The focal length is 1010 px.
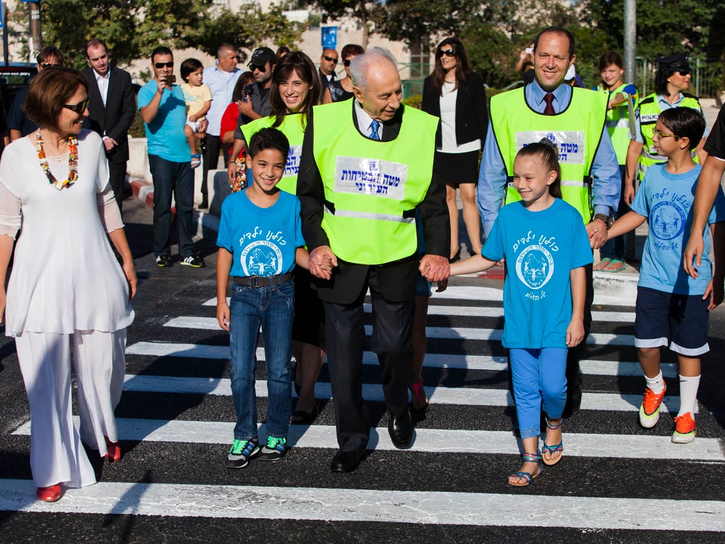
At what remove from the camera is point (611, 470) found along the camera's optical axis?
5163mm

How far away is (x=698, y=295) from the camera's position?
218 inches

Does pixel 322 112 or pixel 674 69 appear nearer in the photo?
pixel 322 112

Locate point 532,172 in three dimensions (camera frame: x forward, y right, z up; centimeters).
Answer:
(499, 84, 49)

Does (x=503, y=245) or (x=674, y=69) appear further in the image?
(x=674, y=69)

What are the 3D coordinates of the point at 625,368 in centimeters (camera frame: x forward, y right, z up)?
(724, 188, -69)

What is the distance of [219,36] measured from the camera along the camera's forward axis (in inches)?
1259

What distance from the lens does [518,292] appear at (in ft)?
16.6

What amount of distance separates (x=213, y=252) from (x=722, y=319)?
5.77m

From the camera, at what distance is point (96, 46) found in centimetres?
1030

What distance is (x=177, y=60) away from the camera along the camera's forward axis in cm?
4183

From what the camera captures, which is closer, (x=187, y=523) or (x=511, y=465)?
(x=187, y=523)

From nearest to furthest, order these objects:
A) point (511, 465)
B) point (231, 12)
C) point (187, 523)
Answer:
point (187, 523), point (511, 465), point (231, 12)

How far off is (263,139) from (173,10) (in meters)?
25.9

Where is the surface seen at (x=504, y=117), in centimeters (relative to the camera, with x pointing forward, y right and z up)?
(569, 80, 87)

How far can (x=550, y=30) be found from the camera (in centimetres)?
556

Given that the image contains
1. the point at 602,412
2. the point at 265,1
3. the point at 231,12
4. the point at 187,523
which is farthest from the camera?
the point at 265,1

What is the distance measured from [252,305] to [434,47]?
34.1 meters

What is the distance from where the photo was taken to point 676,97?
920 centimetres

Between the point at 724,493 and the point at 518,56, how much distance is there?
25109mm

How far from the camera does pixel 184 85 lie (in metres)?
13.5

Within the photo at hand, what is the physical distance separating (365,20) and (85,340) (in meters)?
33.9

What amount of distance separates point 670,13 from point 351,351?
24.4 meters
